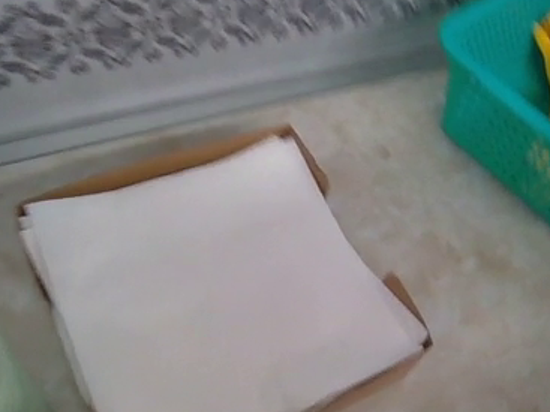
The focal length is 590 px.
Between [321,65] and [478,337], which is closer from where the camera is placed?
[478,337]

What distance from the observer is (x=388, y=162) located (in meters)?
0.539

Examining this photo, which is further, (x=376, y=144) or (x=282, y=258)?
(x=376, y=144)

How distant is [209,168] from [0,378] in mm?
231

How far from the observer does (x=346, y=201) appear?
506 mm

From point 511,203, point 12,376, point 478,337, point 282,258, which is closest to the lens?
point 12,376

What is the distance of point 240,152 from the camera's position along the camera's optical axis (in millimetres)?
458

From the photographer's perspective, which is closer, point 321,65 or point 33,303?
point 33,303

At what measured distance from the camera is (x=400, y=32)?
0.626m

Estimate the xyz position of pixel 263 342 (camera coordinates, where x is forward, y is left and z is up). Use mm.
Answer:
(374, 8, -88)

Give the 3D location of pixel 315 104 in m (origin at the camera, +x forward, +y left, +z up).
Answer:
(0.569, -0.039, 0.095)

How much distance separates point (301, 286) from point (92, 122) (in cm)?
24.7

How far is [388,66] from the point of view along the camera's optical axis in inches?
24.97

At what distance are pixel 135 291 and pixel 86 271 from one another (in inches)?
1.32

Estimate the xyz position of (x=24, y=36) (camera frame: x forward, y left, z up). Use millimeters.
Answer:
(456, 181, 122)

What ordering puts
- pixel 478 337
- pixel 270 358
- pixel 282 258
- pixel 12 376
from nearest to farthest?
1. pixel 12 376
2. pixel 270 358
3. pixel 282 258
4. pixel 478 337

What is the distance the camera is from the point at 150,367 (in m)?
0.353

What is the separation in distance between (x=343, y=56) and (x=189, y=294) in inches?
13.18

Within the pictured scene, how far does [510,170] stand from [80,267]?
36.8 centimetres

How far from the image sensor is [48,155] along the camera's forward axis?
1.643ft

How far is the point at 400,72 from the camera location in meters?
0.624

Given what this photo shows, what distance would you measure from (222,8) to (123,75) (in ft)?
0.329

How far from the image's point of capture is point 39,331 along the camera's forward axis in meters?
0.404
